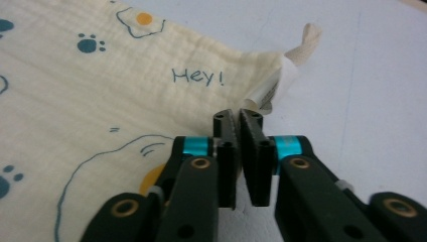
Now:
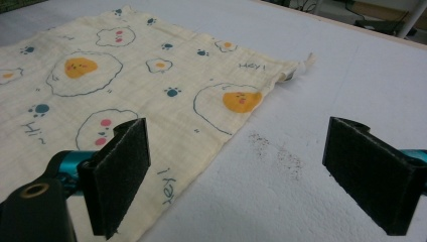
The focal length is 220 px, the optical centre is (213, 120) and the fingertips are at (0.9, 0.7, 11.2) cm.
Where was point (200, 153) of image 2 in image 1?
out of view
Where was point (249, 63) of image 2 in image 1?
[191, 70]
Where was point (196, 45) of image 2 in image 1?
[75, 23]
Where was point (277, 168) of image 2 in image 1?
out of view
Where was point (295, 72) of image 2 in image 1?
[278, 85]
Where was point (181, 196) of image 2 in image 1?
out of view
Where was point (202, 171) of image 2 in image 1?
out of view
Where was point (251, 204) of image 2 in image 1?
out of view
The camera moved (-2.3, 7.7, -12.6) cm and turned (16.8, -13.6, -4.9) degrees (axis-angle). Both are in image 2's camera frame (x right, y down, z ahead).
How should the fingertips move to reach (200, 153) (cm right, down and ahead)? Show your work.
Same point in image 1: out of view, so can't triangulate
Estimated depth ~ 17.3 cm
Right of the camera = (x - centre x) * depth / focal length = (200 - 213) * 17.3 / 220 = -1.0 cm
Down from the camera = (y - centre y) * depth / focal length = (153 - 120) * 17.3 / 220 = 2.6 cm
From the fingertips = (right, down, depth) - fingertips = (-1.0, 2.6, 17.3) - (0.9, 0.7, 11.2) = (-1.9, 1.9, 6.1) cm
Between the fingers? no
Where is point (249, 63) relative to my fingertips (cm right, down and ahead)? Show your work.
Same point in image 1: (191, 70)
Lens distortion: small
Without the rotation = (191, 70) rotated by (-16.8, 13.6, 4.9) degrees = (245, 136)
Disparity in y = 136 - 63 = 73 px
Pixels from centre = 136 - 120 = 16 px
Depth = (focal length * move down - pixels from centre * move ahead) / disparity = (220 * 7.7 - 16 * (-12.6)) / 73 = (1694 - (-201.6)) / 73 = 1895.6 / 73 = 26.0 cm
Right of the camera = (x - centre x) * depth / focal length = (249 - 213) * 26.0 / 220 = 4.3 cm
Down from the camera = (y - centre y) * depth / focal length = (63 - 120) * 26.0 / 220 = -6.7 cm
From the fingertips = (right, down, depth) - fingertips = (4.3, -6.7, 26.0) - (0.9, 0.7, 11.2) = (3.4, -7.4, 14.8) cm
Between the fingers? no
